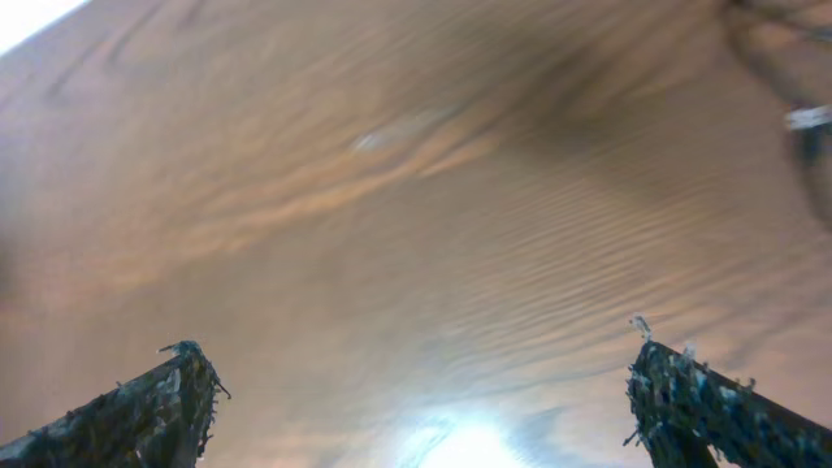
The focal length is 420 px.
- Please report the left/right offset of the pale connector at (810, 117) from the gripper. Measure in centimetres.
- 23.8 cm to the right
- How much more must the gripper move forward for its fingers to be level with the pale connector at (810, 117), in centimetres?
- 18.7 cm
- How much higher or lower than the tool line is the pale connector at (810, 117), as seen by the wrist camera, in centimetres?
- 2.9 cm up
